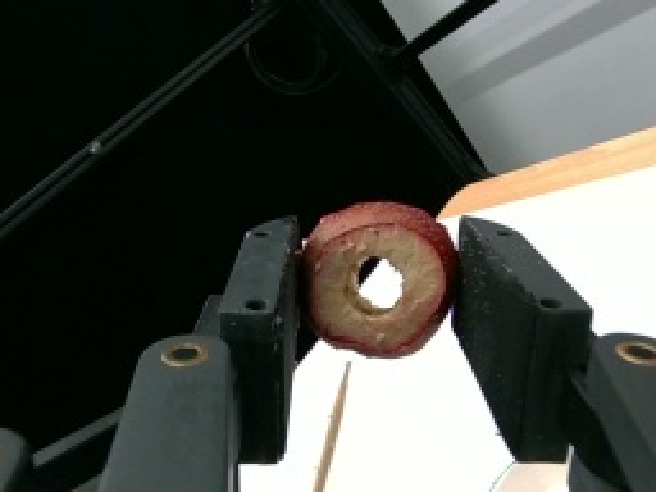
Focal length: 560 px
3D distance between the point at column 447, row 55 and the point at column 278, row 142 ... 0.64m.
the point at column 278, row 142 camera distance ... 1.39m.
the point at column 454, row 3 / the point at column 395, row 55 distance ... 0.32m.
distance from camera to the point at column 454, row 3 ... 1.57m.
